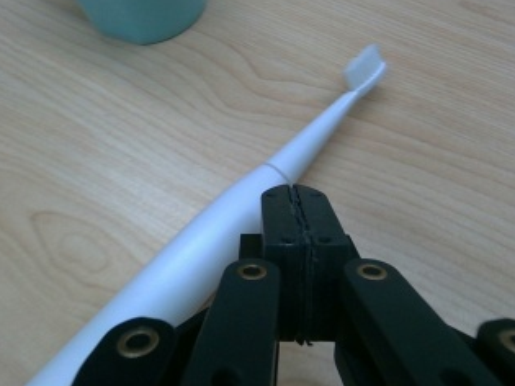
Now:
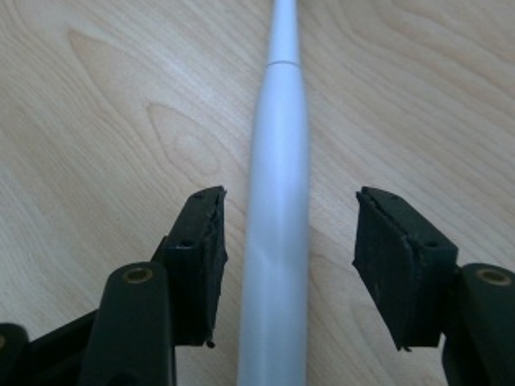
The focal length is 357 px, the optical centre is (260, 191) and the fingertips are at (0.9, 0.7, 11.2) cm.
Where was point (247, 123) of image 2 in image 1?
[134, 210]
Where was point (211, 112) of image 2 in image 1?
[97, 207]
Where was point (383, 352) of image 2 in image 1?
out of view
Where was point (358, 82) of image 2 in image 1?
[239, 148]
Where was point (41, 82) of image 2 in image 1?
out of view
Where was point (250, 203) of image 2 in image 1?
[135, 282]
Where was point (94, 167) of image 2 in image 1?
out of view
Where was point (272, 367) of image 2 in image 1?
out of view
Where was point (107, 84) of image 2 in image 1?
out of view
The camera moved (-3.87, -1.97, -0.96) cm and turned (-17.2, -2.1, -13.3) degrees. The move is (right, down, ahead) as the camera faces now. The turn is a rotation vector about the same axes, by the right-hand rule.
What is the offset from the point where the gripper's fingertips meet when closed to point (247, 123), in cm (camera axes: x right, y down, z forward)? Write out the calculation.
In image 1: (134, 210)
Lens distortion: small
With the camera's turn undone = (134, 210) rotated by (17.2, 2.1, 13.3) degrees = (155, 73)
Disparity in x = 155 - 247 = -92 px
Pixels from centre = 155 - 260 = -105 px
Depth = (focal length * move right - pixels from centre * move ahead) / disparity = (357 * (-3.87) - (-105) * (-0.96)) / (-92) = (-1381.59 - 100.8) / (-92) = -1482.39 / (-92) = 16.1 cm
Right of the camera = (x - centre x) * depth / focal length = (247 - 260) * 16.1 / 357 = -0.6 cm
Down from the camera = (y - centre y) * depth / focal length = (123 - 191) * 16.1 / 357 = -3.1 cm
From the fingertips = (right, down, depth) - fingertips = (-0.6, -3.1, 16.1) - (0.9, 0.7, 11.2) = (-1.5, -3.8, 4.9) cm
Between the fingers? no
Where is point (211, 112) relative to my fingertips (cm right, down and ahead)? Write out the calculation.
In image 1: (97, 207)
Lens distortion: small
With the camera's turn undone = (97, 207) rotated by (17.2, 2.1, 13.3) degrees = (119, 61)
Disparity in x = 119 - 211 = -92 px
Pixels from centre = 119 - 260 = -141 px
Depth = (focal length * move right - pixels from centre * move ahead) / disparity = (357 * (-3.87) - (-141) * (-0.96)) / (-92) = (-1381.59 - 135.36) / (-92) = -1516.95 / (-92) = 16.5 cm
Right of the camera = (x - centre x) * depth / focal length = (211 - 260) * 16.5 / 357 = -2.3 cm
Down from the camera = (y - centre y) * depth / focal length = (112 - 191) * 16.5 / 357 = -3.7 cm
From the fingertips = (right, down, depth) - fingertips = (-2.3, -3.7, 16.5) - (0.9, 0.7, 11.2) = (-3.2, -4.4, 5.3) cm
Between the fingers? no
